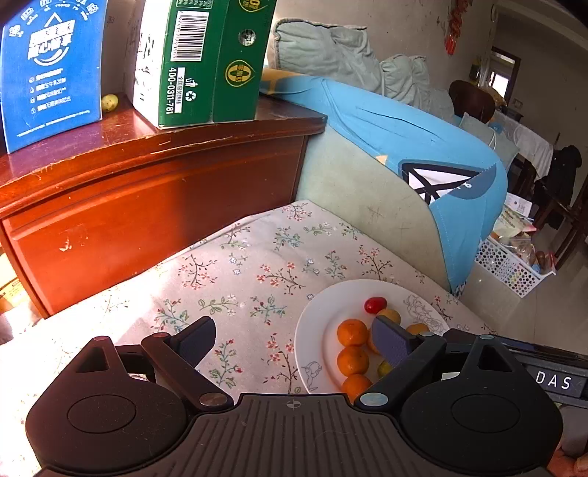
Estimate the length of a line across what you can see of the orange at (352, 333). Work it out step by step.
True size ≈ 2.8 cm
Opposite edges: (352, 318), (353, 345)
Apparent size = √((353 − 352)² + (345 − 318)²) = 27 px
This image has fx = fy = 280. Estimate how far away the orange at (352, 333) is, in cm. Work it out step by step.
Depth = focal length × true size ÷ apparent size = 280 × 2.8 ÷ 27 = 29.0 cm
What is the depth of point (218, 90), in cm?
23.6
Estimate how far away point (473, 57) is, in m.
1.760
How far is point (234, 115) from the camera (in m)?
0.270
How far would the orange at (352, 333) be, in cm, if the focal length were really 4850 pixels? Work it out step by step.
Depth = focal length × true size ÷ apparent size = 4850 × 2.8 ÷ 27 = 503.0 cm
